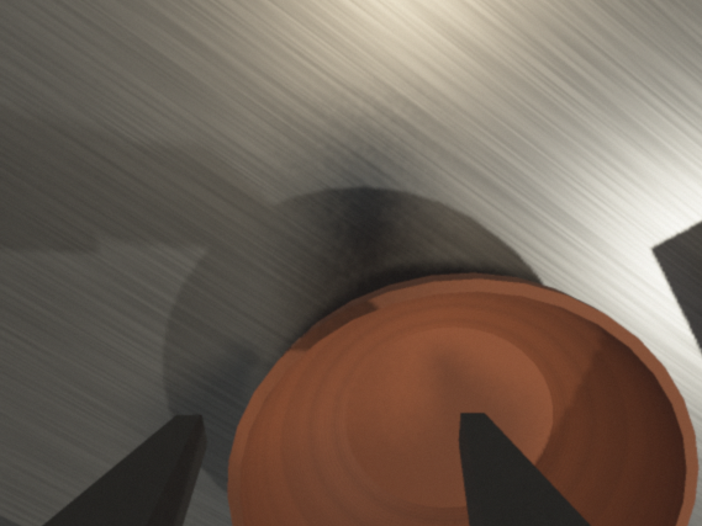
remaining stroke from the fingertips to the bowl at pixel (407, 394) (cm):
5.0
approach-axis distance from the jaw tips to the spot at pixel (584, 207) (cm):
6.3
gap fingertips the spot at pixel (43, 117) (cm):
11.4
